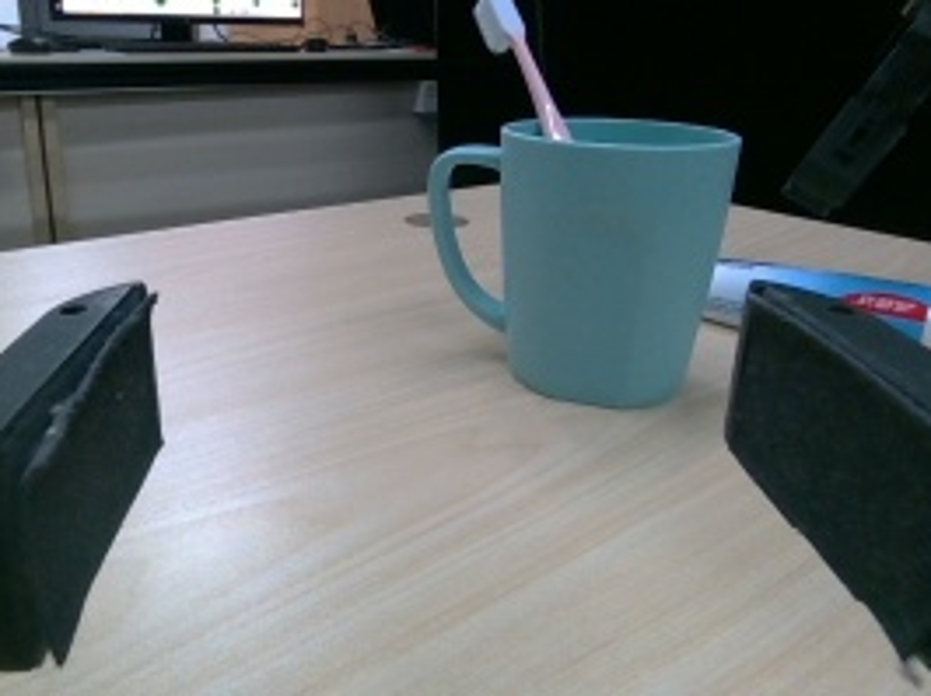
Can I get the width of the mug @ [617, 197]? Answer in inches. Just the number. 4.4
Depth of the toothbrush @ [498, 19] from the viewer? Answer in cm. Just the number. 33.1
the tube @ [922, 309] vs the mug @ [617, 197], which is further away tube
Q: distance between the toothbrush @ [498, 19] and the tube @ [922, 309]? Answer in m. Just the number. 0.211
